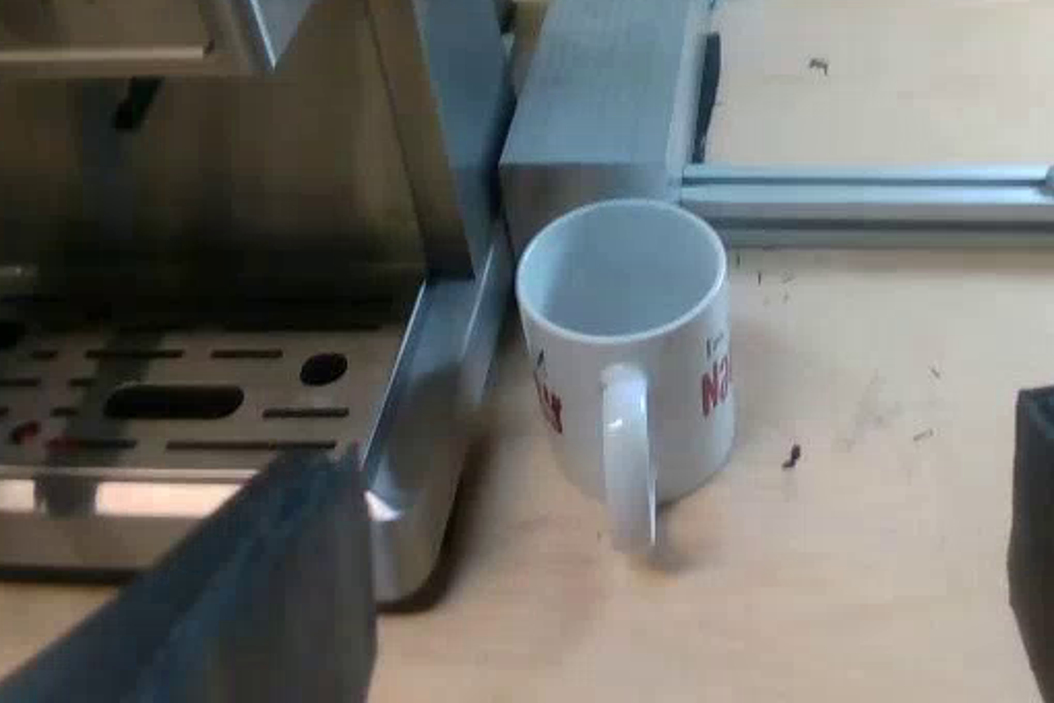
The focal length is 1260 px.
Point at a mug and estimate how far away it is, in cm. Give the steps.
Location: (625, 278)
Opposite edges: (617, 200), (637, 551)
Apparent size = sqrt((637 - 617)^2 + (551 - 200)^2) = 352 px
Real size ≈ 14.0 cm
Distance from the camera = focal length * real size / apparent size = 1260 * 14.0 / 352 = 50.1 cm
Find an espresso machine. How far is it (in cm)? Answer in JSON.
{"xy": [244, 98], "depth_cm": 49.7}
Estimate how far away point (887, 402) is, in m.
0.547
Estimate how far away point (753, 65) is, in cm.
75.7
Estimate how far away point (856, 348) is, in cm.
57.2
